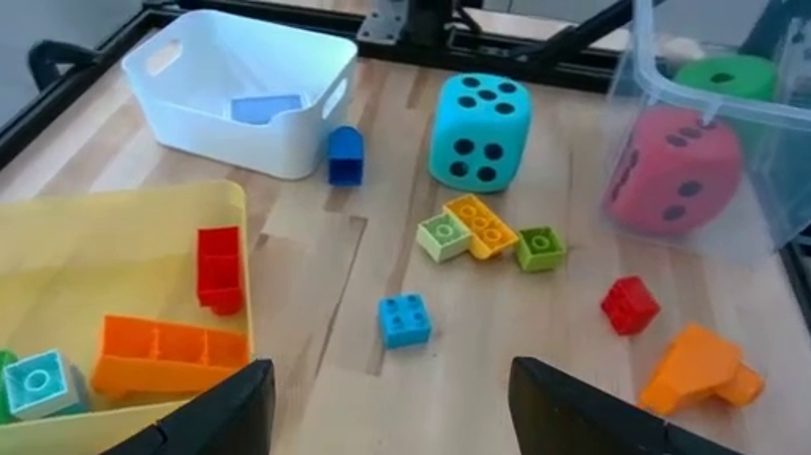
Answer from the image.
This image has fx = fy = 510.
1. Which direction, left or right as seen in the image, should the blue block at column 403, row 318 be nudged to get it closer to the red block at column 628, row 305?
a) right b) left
a
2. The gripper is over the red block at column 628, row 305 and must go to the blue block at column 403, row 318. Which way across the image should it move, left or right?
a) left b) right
a
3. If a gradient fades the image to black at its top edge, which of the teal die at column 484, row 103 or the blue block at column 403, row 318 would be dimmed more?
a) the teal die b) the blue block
a
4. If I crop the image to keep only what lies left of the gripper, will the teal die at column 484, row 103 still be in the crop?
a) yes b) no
b
